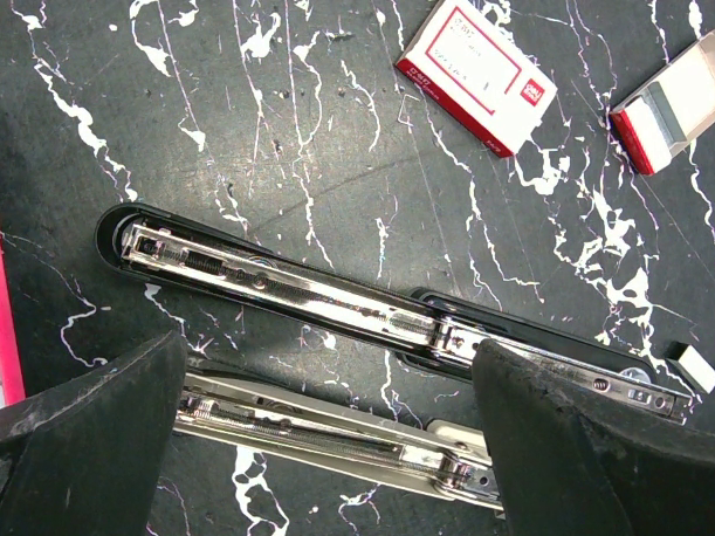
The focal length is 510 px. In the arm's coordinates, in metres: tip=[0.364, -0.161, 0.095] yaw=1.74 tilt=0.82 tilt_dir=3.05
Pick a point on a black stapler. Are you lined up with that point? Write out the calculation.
Black stapler: at (372, 309)
Going straight down, the gripper lands at: (288, 317)
Gap right in the picture ≈ 0.035 m
Gap up in the picture ≈ 0.002 m
Picture right, in the arm's axes = (cos(yaw), sin(yaw)) = (cos(1.74), sin(1.74)) = (-0.168, 0.986)
Picture up, in the arm's axes = (-sin(yaw), cos(yaw)) = (-0.986, -0.168)
Move = gap right · picture right + gap up · picture up = 0.035 · (-0.168, 0.986) + 0.002 · (-0.986, -0.168) = (-0.008, 0.034) m
Goal = tip + move = (0.364, -0.161) + (-0.008, 0.034) = (0.356, -0.127) m
Length of the move = √((-0.008)² + 0.034²) = 0.035 m
Lined up (within 0.02 m)? 0.035 ≥ 0.02, so no
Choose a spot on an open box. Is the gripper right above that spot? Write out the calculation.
Open box: at (682, 98)
Going straight down, the gripper lands at: (288, 317)
Gap right in the picture ≈ 0.209 m
Gap up in the picture ≈ 0.104 m
Picture right, in the arm's axes = (cos(yaw), sin(yaw)) = (cos(1.74), sin(1.74)) = (-0.168, 0.986)
Picture up, in the arm's axes = (-sin(yaw), cos(yaw)) = (-0.986, -0.168)
Move = gap right · picture right + gap up · picture up = 0.209 · (-0.168, 0.986) + 0.104 · (-0.986, -0.168) = (-0.138, 0.189) m
Goal = tip + move = (0.364, -0.161) + (-0.138, 0.189) = (0.226, 0.028) m
Length of the move = √((-0.138)² + 0.189²) = 0.234 m
Lined up (within 0.02 m)? 0.234 ≥ 0.02, so no
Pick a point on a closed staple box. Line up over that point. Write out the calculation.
Closed staple box: at (479, 73)
Going straight down, the gripper lands at: (288, 317)
Gap right in the picture ≈ 0.088 m
Gap up in the picture ≈ 0.105 m
Picture right, in the arm's axes = (cos(yaw), sin(yaw)) = (cos(1.74), sin(1.74)) = (-0.168, 0.986)
Picture up, in the arm's axes = (-sin(yaw), cos(yaw)) = (-0.986, -0.168)
Move = gap right · picture right + gap up · picture up = 0.088 · (-0.168, 0.986) + 0.105 · (-0.986, -0.168) = (-0.118, 0.069) m
Goal = tip + move = (0.364, -0.161) + (-0.118, 0.069) = (0.246, -0.092) m
Length of the move = √((-0.118)² + 0.069²) = 0.137 m
Lined up to begin with (within 0.02 m)? 0.137 ≥ 0.02, so no
